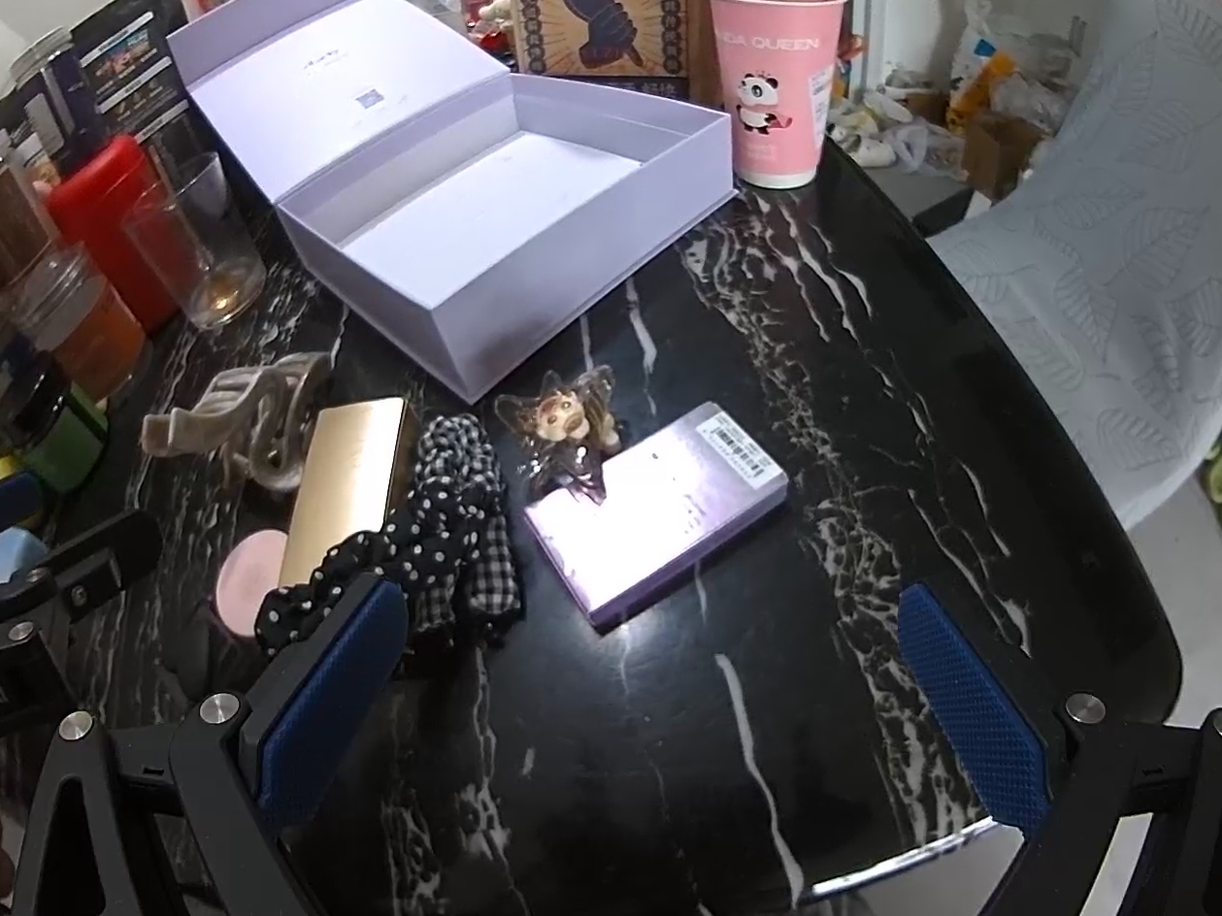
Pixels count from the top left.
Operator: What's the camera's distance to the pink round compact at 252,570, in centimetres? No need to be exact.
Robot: The pink round compact at 252,570 sits about 20 centimetres away.
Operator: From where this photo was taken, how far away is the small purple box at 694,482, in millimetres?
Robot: 222 millimetres or so.
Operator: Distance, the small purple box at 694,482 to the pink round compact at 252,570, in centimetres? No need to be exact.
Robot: Looks like 19 centimetres.
